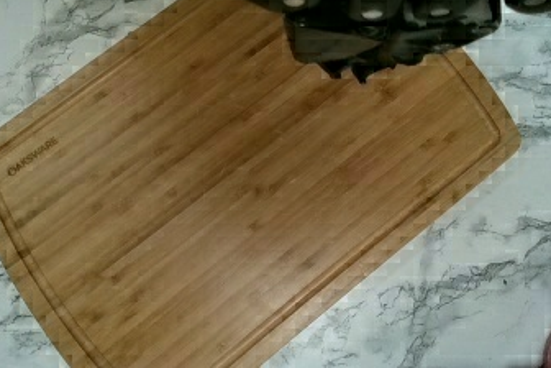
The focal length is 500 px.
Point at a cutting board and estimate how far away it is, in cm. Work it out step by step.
Position in the image: (246, 188)
Opposite edges: (137, 29), (335, 302)
Apparent size = √((335 - 137)² + (302 - 29)²) = 337 px
Actual size ≈ 29.5 cm
Distance from the camera = focal length · actual size / apparent size = 500 · 29.5 / 337 = 43.8 cm
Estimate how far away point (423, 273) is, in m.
0.42
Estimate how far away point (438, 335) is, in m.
0.41
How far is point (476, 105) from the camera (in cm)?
43.7
